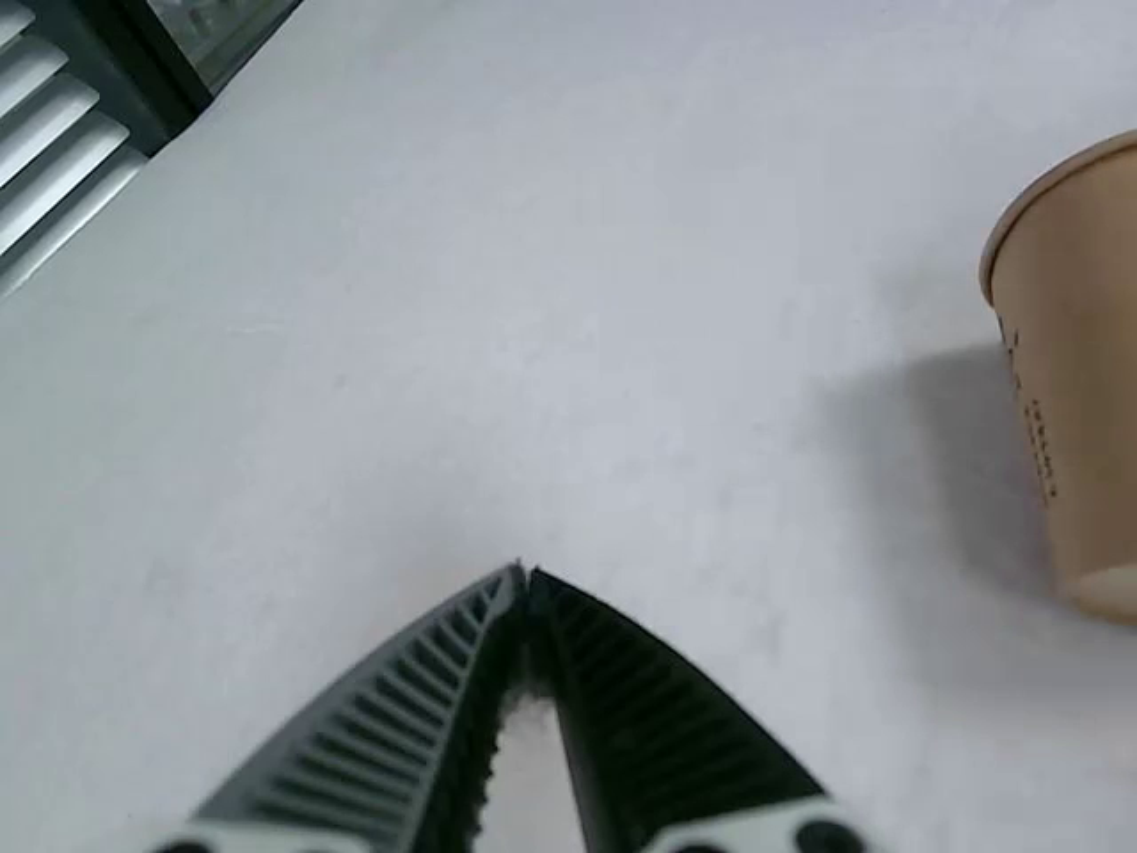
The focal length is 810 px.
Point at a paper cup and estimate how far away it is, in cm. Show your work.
Position in the image: (1059, 256)
Edges: (1058, 166), (1058, 580)
Span in pixels = 580 − 166 = 414 px
True span ≈ 7.9 cm
Distance from the camera = focal length × true span ÷ span in pixels = 810 × 7.9 ÷ 414 = 15.5 cm
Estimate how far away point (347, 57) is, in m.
0.333
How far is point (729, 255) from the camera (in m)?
0.234
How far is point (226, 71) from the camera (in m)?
0.364
